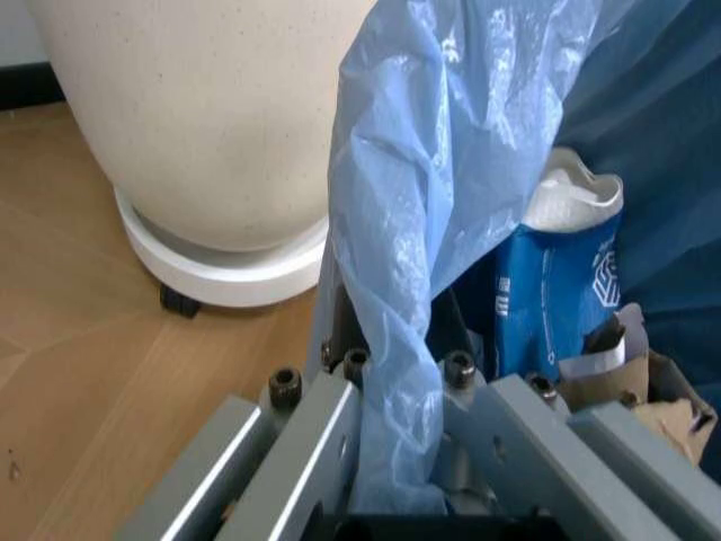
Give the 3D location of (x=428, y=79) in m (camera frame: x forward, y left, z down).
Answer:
(0.100, -0.020, -0.040)

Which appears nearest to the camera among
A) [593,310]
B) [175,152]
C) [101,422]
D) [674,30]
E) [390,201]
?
[390,201]

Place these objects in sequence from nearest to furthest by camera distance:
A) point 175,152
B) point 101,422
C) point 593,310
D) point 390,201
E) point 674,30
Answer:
1. point 390,201
2. point 674,30
3. point 593,310
4. point 175,152
5. point 101,422

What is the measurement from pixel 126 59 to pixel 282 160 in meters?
0.14

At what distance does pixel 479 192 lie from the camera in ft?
0.39

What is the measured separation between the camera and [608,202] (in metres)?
0.17

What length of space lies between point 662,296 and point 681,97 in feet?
0.25

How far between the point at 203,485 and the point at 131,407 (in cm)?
51.4

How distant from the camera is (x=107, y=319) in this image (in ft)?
1.78

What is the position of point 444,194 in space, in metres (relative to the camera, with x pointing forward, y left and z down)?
(0.105, -0.025, -0.017)

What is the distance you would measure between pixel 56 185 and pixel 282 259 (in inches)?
18.39

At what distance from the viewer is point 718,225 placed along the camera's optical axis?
159 millimetres

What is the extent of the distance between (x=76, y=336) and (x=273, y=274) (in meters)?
0.30

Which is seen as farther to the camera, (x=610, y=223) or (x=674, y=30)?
(x=610, y=223)

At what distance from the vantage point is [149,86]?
311mm

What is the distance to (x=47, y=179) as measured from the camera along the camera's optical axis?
64.9 centimetres

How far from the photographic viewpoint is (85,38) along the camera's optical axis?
302 mm

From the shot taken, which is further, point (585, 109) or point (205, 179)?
point (205, 179)

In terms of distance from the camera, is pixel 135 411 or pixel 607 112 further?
pixel 135 411

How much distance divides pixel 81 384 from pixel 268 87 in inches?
16.56

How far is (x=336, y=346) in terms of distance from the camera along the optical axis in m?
0.11

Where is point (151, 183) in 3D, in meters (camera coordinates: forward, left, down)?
(0.387, 0.220, -0.072)

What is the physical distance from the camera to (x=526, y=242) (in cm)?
17.1
